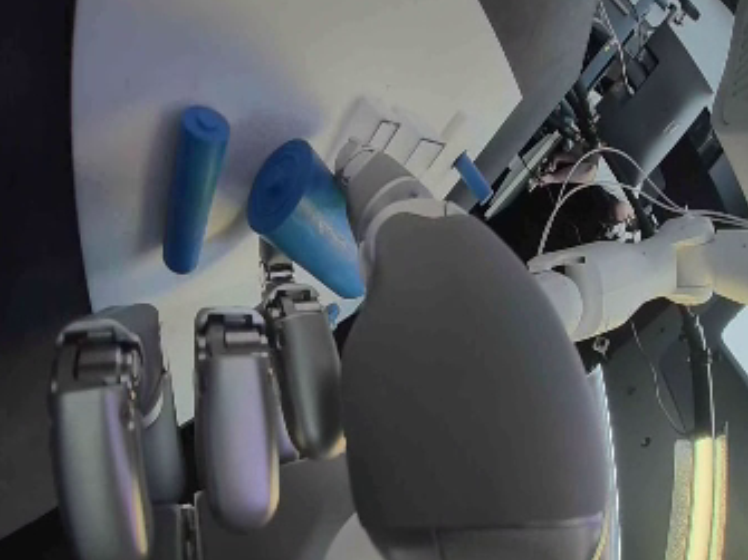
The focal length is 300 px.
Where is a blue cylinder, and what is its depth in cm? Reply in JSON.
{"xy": [204, 132], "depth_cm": 7.0}
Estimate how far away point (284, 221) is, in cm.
10.4
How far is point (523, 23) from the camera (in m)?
0.172
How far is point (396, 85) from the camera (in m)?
0.132
